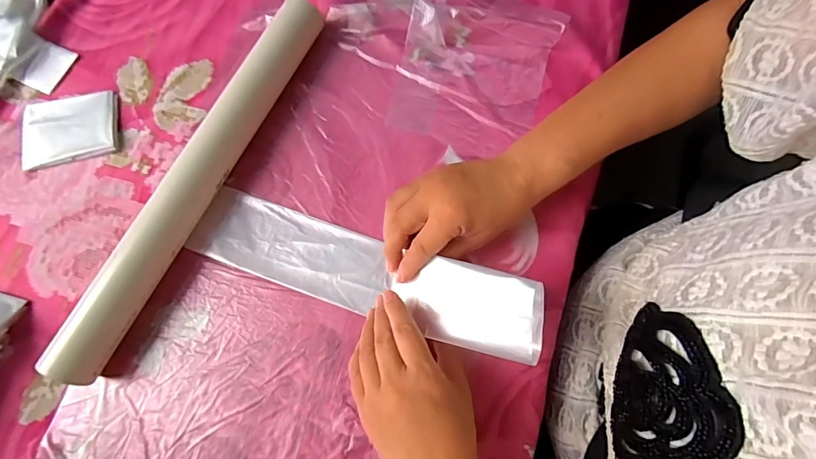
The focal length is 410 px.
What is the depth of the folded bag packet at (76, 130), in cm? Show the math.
Edges: (21, 139), (118, 121)
Actual size ~ 9.2 cm
Size in pixels = sqrt((118 - 21)**2 + (139 - 121)**2) = 99 px
Distance = focal length * actual size / size in pixels = 410 * 9.2 / 99 = 38.1 cm
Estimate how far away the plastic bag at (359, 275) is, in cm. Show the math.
Edges: (197, 223), (542, 327)
Actual size ~ 28.4 cm
Size in pixels = sqrt((542 - 197)**2 + (327 - 223)**2) = 360 px
Distance = focal length * actual size / size in pixels = 410 * 28.4 / 360 = 32.3 cm
